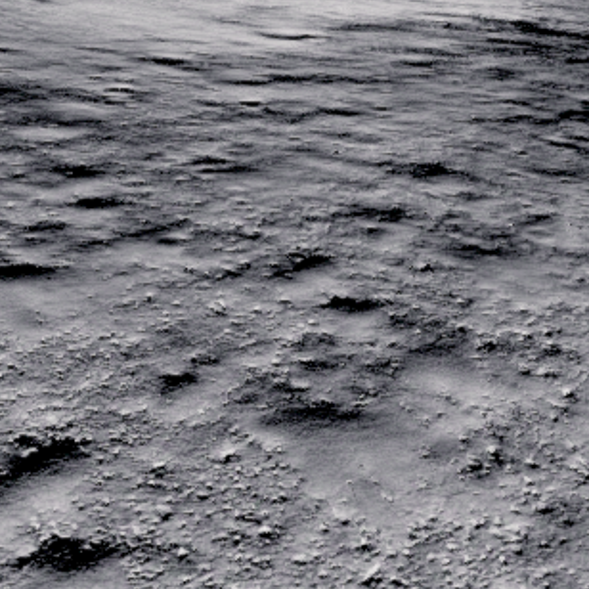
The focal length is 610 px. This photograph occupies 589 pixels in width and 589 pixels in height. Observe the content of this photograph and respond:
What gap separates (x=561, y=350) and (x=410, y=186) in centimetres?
444

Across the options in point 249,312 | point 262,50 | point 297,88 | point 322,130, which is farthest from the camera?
point 262,50

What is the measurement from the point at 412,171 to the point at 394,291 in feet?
13.1

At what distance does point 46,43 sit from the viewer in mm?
16003

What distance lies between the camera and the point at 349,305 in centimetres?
721

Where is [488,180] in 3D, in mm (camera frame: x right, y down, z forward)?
(3364, -1875, 10733)

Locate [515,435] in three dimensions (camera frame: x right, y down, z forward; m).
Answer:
(2.08, 1.33, 5.50)

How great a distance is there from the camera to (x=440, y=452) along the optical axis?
5.27 meters

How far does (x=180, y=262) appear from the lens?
7799 millimetres

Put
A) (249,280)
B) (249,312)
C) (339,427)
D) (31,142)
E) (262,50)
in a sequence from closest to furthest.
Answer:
(339,427), (249,312), (249,280), (31,142), (262,50)

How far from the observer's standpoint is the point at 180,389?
581cm

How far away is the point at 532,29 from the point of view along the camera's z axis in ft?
76.6

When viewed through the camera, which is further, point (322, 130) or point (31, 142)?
point (322, 130)

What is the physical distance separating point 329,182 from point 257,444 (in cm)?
591

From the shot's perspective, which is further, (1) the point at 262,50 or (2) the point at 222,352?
(1) the point at 262,50

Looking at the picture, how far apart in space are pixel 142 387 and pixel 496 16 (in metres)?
23.9

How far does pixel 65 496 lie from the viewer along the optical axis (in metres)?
4.69

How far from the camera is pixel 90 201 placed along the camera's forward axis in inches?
358

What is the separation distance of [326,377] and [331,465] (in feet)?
3.83

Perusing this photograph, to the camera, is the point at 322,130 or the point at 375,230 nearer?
the point at 375,230

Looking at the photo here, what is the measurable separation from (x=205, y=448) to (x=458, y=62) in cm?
1595

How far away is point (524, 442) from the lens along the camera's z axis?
542 cm

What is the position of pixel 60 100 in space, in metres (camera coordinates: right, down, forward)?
(-4.37, -3.53, 12.57)
